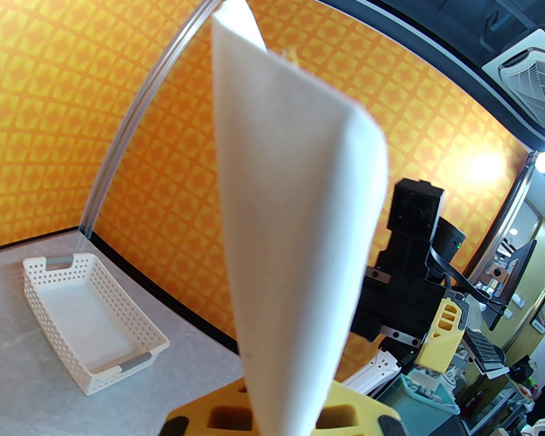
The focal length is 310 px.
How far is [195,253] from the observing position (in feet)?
2.609

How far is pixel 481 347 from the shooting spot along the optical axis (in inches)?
23.10

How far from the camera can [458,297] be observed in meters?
0.204

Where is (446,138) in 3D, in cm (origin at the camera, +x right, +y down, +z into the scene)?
(43.5, -20.1, 65.0)

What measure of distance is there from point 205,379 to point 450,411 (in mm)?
712

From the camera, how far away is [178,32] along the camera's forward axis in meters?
0.695

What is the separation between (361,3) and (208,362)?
8.520 feet

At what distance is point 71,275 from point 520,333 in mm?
3622

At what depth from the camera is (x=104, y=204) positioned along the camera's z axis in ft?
2.722

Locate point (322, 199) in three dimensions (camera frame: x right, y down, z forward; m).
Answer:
(0.006, -0.002, 0.039)

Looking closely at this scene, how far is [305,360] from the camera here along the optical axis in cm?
4.3

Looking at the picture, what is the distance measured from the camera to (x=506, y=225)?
2.036 ft

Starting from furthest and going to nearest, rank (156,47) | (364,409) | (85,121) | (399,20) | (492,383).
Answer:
1. (492,383)
2. (399,20)
3. (156,47)
4. (85,121)
5. (364,409)

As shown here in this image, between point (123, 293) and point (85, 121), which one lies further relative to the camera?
point (85, 121)

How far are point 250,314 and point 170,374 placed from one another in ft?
2.051

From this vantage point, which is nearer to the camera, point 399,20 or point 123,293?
point 123,293

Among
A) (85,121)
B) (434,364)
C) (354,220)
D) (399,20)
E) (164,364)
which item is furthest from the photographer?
(399,20)

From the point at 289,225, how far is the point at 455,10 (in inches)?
129.17

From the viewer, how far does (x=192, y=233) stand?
0.790 metres

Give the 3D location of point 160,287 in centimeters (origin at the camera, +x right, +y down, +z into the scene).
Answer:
(-32.6, 19.9, 82.7)

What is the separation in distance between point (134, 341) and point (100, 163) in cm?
51.0

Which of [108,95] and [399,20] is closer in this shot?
[108,95]

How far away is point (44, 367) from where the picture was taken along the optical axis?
1.164ft
